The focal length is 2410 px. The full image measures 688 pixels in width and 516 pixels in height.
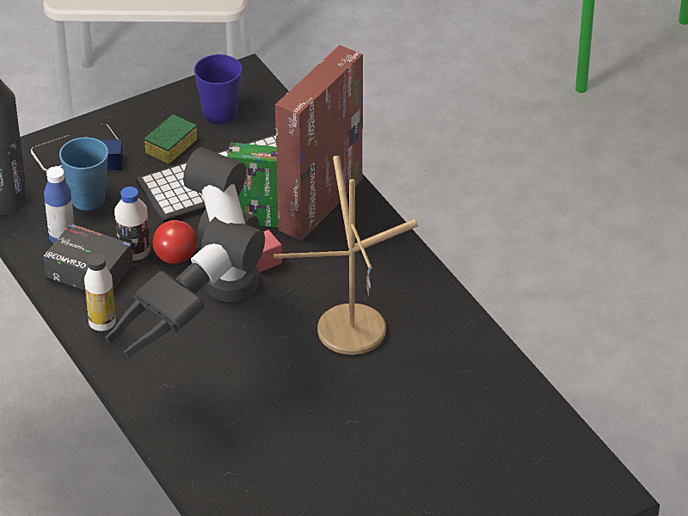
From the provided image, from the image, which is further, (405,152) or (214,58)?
(405,152)

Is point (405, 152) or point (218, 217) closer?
point (218, 217)

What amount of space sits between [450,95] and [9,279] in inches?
46.00

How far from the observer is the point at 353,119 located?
432.2 cm

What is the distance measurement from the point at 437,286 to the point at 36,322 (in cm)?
123.2

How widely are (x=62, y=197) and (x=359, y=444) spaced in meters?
0.72

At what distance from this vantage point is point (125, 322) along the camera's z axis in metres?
3.96

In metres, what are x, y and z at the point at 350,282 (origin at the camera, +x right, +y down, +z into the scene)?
(0.011, 0.041, 4.075)

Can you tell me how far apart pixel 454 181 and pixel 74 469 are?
1.19 meters

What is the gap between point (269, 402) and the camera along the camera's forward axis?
4.04 meters

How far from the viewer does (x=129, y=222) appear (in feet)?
13.88

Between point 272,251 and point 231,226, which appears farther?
point 272,251

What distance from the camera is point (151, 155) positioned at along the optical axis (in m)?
4.50

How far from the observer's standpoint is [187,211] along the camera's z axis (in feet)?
14.33

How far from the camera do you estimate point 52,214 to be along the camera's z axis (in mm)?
4277

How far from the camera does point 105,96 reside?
225.07 inches

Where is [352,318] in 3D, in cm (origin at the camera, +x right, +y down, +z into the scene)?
(1.4, 10.4, 413.2)
